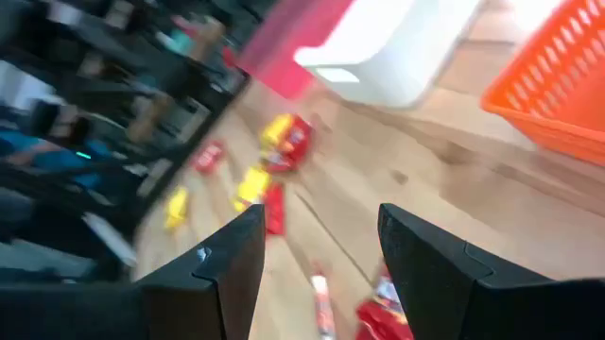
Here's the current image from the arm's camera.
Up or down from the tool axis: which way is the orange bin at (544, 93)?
up
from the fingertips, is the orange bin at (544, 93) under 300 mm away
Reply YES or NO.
YES
